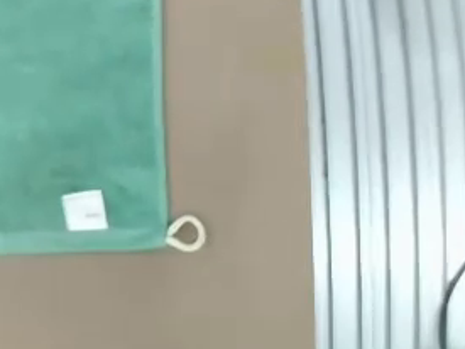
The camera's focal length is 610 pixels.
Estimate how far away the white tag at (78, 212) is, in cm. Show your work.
Physical span ~ 3.4 cm
Edge pixels: (64, 215), (104, 208)
Span in pixels = sqrt((104 - 64)**2 + (215 - 208)**2) = 41 px
Distance from the camera = focal length * physical span / span in pixels = 610 * 3.4 / 41 = 50.6 cm
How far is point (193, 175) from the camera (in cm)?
48.0
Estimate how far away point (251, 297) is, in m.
0.478
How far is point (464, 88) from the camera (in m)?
0.569
